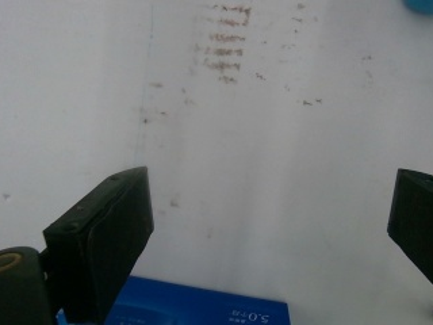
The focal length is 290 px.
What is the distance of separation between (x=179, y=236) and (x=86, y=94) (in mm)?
147

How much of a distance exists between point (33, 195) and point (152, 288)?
0.138 metres

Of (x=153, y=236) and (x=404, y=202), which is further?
(x=153, y=236)

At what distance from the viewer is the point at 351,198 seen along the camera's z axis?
0.807 ft

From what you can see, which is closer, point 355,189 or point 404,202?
point 404,202

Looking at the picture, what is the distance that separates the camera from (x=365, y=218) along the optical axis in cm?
24.7

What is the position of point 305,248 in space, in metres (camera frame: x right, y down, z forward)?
(0.080, 0.077, 0.257)

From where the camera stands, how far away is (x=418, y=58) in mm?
224

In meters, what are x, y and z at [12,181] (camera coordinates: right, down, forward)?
(-0.184, 0.017, 0.282)

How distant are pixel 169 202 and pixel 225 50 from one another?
13.8 cm

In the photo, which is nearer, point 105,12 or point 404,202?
point 404,202

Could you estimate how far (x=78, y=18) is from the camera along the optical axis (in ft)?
0.829

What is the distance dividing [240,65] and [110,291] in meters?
0.207

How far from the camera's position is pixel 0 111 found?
273 millimetres

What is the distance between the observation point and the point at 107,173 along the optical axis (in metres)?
0.270

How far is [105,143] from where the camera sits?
0.871ft

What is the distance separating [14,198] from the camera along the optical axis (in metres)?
0.284

